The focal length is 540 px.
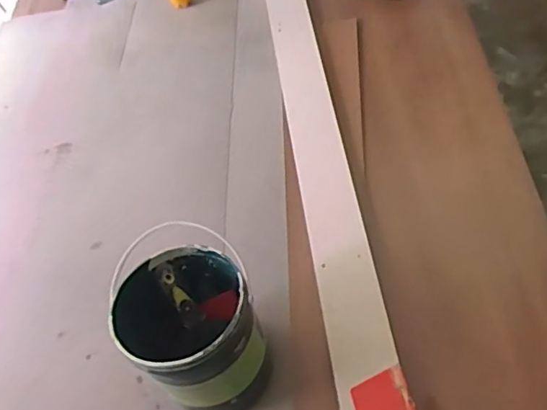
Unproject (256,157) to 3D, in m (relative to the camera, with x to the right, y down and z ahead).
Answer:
(-0.029, -0.095, 1.091)

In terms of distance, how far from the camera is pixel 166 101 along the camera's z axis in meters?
1.258

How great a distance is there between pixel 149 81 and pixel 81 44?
0.238 meters

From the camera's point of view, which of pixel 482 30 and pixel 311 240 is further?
pixel 482 30

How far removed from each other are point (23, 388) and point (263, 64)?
2.653ft

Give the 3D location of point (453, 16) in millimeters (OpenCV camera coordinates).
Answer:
(426, -442, 1225)

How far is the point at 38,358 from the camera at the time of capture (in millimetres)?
966

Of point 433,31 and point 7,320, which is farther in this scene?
point 433,31

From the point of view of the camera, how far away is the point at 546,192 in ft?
3.950

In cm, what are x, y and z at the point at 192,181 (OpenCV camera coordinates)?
(-15.8, -4.8, 110.8)

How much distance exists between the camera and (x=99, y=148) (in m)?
1.193

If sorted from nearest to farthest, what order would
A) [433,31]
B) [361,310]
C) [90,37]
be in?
1. [361,310]
2. [433,31]
3. [90,37]

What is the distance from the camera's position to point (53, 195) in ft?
3.864

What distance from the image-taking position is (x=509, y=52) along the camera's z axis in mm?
1447

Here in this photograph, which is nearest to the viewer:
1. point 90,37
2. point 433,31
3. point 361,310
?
point 361,310

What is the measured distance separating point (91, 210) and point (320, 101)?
512 mm

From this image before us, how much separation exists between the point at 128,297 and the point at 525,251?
2.069ft

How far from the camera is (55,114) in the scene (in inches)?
50.00

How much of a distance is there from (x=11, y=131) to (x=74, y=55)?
0.798 ft

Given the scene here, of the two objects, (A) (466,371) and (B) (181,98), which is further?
(B) (181,98)

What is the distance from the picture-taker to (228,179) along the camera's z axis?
108.7cm

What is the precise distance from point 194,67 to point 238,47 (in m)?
0.116

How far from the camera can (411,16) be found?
4.139ft
